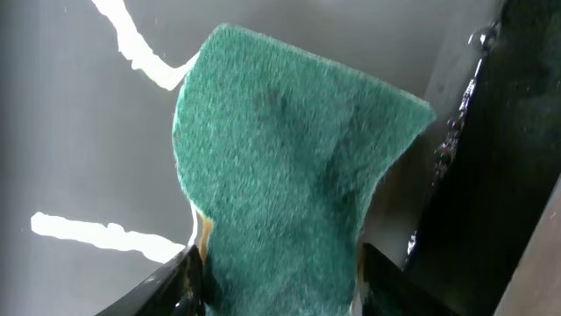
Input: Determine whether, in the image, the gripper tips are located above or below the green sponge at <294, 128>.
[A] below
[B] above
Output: A
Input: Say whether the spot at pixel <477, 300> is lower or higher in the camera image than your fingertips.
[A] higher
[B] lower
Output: B
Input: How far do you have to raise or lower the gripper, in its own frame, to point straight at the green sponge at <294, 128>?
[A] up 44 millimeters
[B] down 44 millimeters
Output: A
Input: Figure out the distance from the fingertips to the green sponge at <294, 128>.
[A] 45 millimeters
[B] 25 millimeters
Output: A
